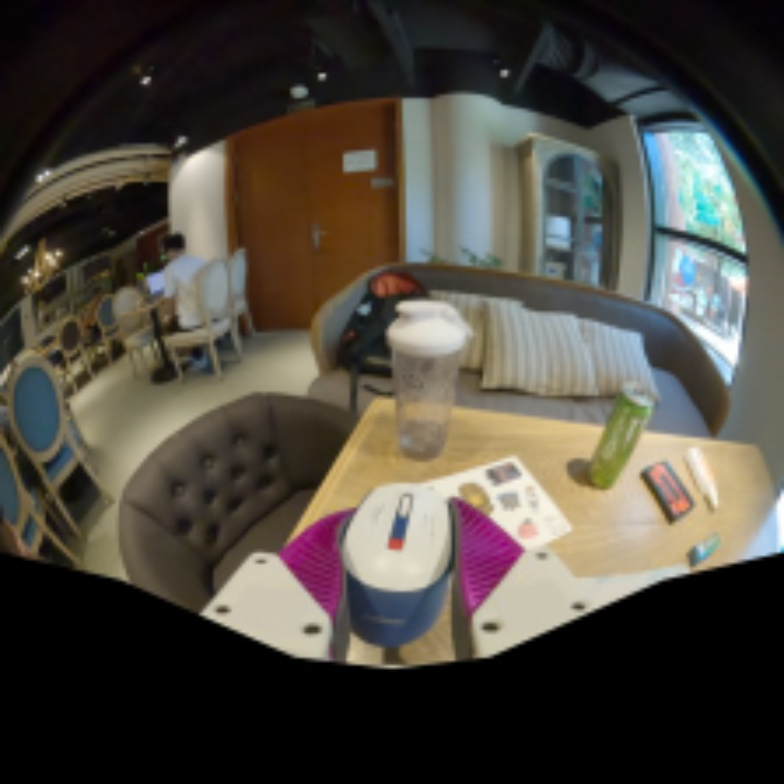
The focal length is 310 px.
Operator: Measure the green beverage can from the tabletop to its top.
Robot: As it sits, the green beverage can is 15.1 cm tall.
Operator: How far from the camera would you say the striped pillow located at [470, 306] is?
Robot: The depth of the striped pillow located at [470, 306] is 130.1 cm.
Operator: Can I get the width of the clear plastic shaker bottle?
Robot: The breadth of the clear plastic shaker bottle is about 7.9 cm.
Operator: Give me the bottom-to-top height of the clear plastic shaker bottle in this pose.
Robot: As it sits, the clear plastic shaker bottle is 22.0 cm tall.
